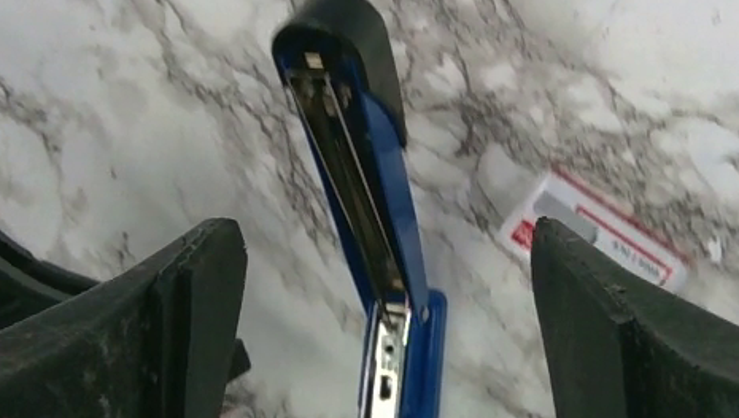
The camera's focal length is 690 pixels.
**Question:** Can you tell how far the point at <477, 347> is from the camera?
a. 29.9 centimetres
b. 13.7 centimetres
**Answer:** a.

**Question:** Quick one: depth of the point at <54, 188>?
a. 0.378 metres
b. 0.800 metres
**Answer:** a.

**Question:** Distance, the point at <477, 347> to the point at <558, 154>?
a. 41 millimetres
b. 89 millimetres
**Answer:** b.

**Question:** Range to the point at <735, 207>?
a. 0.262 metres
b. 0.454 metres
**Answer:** a.

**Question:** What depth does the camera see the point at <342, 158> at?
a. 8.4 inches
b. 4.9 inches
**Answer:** a.

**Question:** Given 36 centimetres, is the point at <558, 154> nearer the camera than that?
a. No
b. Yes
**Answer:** b.

